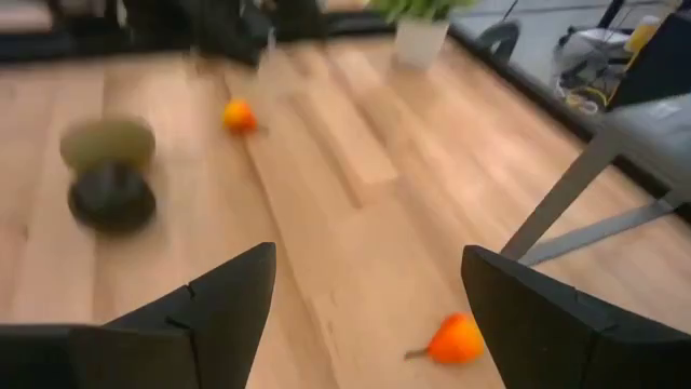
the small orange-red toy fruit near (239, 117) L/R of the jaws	left
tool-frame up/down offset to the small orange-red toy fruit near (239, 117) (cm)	up 0.5
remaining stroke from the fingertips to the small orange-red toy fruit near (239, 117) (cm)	27.4
